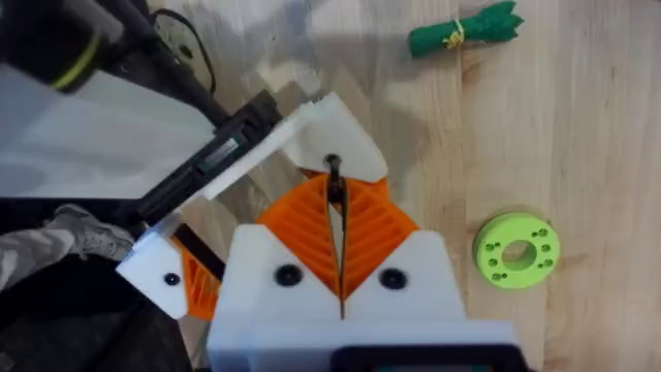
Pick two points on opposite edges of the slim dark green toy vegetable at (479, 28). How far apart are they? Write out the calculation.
Actual size ≈ 9.8 cm
Opposite edges: (410, 50), (519, 16)
Apparent size = √((519 - 410)² + (50 - 16)²) = 114 px
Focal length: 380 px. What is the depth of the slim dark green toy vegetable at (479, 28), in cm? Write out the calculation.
Distance from the camera = focal length · actual size / apparent size = 380 · 9.8 / 114 = 32.7 cm
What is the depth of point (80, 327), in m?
1.63
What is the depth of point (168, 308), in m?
0.24
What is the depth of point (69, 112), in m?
0.12
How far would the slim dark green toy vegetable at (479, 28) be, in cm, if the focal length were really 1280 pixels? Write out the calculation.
Distance from the camera = focal length · actual size / apparent size = 1280 · 9.8 / 114 = 110.0 cm
